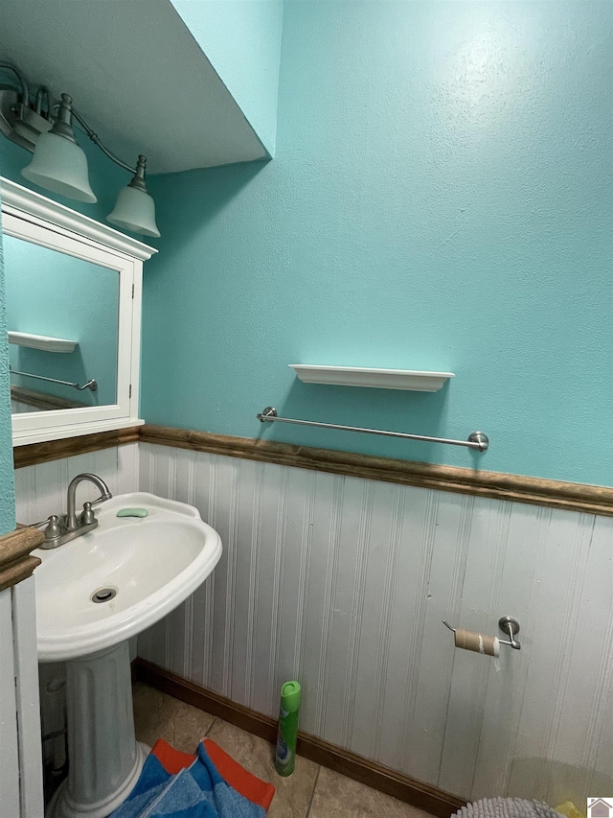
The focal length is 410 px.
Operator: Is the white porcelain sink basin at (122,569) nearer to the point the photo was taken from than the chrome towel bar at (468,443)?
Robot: No.
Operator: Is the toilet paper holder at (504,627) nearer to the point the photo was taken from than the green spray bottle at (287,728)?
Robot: Yes.
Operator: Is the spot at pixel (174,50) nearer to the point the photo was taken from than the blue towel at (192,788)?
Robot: Yes.
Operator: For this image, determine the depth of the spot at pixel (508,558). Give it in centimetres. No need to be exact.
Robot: 93 centimetres.
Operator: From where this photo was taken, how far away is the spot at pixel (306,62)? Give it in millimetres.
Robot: 1009 millimetres.
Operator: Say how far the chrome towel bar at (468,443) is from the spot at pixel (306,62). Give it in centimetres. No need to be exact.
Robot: 99 centimetres.
